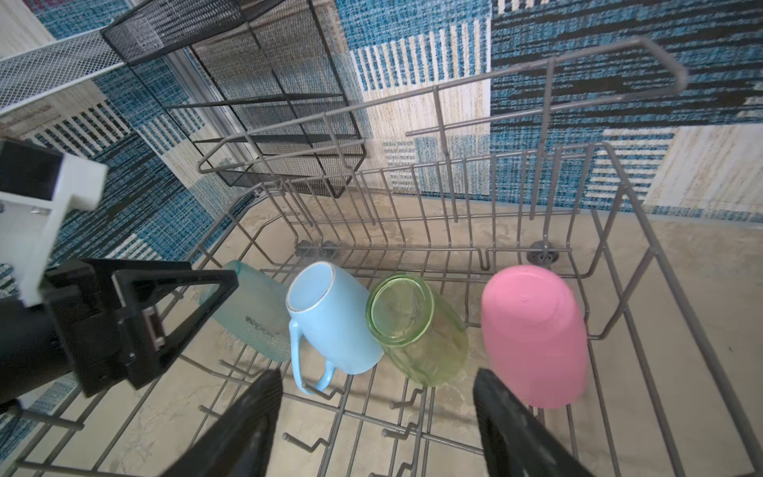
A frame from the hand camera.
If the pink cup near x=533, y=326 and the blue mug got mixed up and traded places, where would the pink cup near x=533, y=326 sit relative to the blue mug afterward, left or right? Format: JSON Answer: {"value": "left"}
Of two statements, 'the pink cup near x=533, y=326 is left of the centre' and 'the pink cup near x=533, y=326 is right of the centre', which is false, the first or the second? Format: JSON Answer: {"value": "the first"}
